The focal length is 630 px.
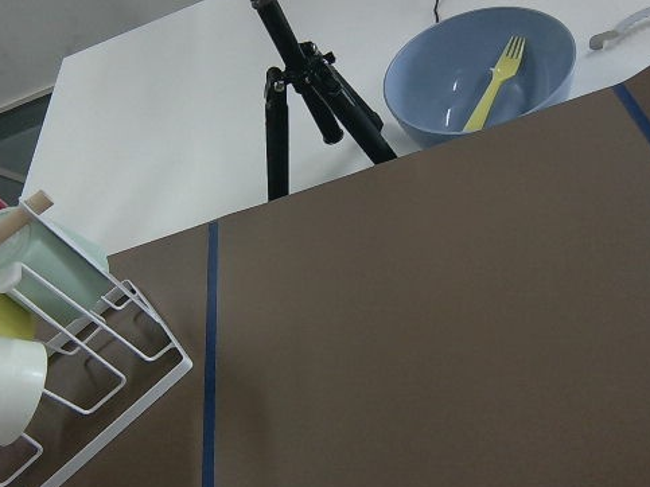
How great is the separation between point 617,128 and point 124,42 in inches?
36.28

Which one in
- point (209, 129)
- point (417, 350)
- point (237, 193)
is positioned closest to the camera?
point (417, 350)

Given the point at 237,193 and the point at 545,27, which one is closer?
the point at 545,27

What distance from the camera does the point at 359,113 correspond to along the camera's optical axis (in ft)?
1.972

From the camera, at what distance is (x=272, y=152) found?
635 millimetres

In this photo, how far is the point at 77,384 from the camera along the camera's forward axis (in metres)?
0.553

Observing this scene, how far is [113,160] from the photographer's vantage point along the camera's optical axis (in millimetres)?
931

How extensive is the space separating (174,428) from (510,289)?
0.282m

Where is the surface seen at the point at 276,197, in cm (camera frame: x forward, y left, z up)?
(65.7, 5.0, 4.9)

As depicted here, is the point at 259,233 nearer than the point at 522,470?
No

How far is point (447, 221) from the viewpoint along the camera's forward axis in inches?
20.48

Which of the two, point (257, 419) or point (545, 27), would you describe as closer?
point (257, 419)

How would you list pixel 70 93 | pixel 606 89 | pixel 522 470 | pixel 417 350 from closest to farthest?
pixel 522 470
pixel 417 350
pixel 606 89
pixel 70 93

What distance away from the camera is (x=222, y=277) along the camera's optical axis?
0.572m

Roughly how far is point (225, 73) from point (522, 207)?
2.000ft

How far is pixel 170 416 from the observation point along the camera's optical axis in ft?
1.647

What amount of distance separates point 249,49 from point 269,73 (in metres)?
0.422

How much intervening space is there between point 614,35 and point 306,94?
378mm

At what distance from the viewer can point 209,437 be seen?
0.478 metres

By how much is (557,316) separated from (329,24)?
25.98 inches

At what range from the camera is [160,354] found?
53.3 cm

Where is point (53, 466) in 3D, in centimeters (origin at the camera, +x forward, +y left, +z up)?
(51.0, 22.0, -18.0)

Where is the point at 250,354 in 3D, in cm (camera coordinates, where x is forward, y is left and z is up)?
(51.1, 6.0, -9.1)
